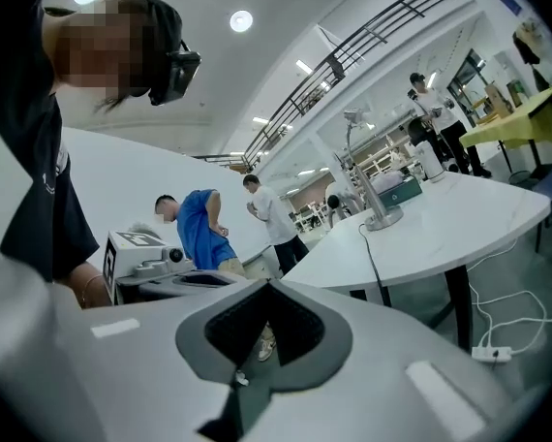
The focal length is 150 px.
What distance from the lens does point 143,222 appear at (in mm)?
1296

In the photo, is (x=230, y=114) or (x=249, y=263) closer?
(x=249, y=263)

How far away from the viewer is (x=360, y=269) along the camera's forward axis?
0.309 meters

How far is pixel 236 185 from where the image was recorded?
2.361 meters

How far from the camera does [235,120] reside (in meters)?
4.855

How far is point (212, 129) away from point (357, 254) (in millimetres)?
7062

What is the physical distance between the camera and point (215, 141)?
5.949m

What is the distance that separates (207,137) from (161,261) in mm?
7332

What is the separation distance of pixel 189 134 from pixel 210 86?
231.7 centimetres

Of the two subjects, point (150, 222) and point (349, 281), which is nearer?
point (349, 281)

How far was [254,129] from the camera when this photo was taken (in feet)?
20.387

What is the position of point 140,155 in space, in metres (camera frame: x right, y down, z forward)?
(-1.814, -0.844, 1.418)

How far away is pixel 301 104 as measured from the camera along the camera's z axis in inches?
119.15

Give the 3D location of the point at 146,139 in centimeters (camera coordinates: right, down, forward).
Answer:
(-496.2, -305.0, 397.2)

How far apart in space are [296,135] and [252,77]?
2.594 m

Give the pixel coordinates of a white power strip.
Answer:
[489,354]

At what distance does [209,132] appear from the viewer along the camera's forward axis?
18.046 ft

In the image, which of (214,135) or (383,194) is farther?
(214,135)
